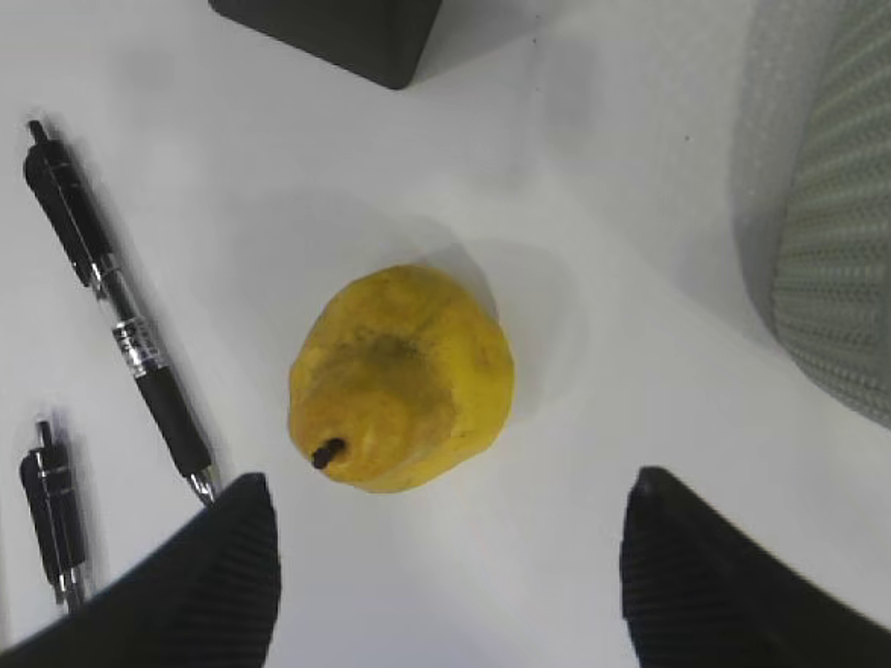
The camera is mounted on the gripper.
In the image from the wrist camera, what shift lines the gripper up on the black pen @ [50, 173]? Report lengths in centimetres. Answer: 13.1 centimetres left and 1.8 centimetres up should do it.
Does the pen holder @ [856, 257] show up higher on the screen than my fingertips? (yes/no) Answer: Yes.
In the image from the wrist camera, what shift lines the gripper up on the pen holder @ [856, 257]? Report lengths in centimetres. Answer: 11.3 centimetres right and 0.8 centimetres up should do it.
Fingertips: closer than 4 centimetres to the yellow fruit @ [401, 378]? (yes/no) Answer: no
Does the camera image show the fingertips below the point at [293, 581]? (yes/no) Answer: No.
